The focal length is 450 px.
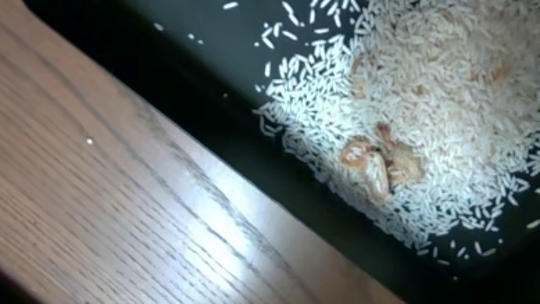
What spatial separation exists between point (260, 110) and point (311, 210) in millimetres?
56

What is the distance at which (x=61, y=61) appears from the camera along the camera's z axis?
239mm

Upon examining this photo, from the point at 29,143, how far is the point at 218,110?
0.111 meters

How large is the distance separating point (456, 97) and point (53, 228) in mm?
230

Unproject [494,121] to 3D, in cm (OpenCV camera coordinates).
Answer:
(10.5, -1.4, 20.5)

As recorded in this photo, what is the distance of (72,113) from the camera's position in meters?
0.245

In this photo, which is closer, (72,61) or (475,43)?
(475,43)

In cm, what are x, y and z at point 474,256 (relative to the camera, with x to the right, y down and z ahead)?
(10.5, 5.4, 22.4)

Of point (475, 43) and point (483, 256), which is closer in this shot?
point (475, 43)

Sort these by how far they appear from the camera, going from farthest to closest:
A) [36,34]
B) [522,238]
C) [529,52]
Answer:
1. [36,34]
2. [522,238]
3. [529,52]

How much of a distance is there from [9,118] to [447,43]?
22.9cm

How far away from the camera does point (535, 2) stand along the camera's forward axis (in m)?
0.192

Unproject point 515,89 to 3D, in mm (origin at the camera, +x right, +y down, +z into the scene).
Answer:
(112, -29, 200)

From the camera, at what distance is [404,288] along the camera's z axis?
0.662 ft

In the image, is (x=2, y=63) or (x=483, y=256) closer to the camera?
(x=483, y=256)

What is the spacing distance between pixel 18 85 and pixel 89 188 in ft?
0.212

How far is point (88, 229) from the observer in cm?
26.2

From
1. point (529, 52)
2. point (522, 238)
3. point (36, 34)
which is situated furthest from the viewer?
point (36, 34)

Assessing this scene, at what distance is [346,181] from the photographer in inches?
8.81

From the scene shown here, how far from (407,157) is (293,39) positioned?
0.256 feet

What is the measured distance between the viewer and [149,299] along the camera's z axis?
0.266 metres

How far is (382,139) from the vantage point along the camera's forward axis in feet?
0.705

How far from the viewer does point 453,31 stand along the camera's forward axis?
0.199 m
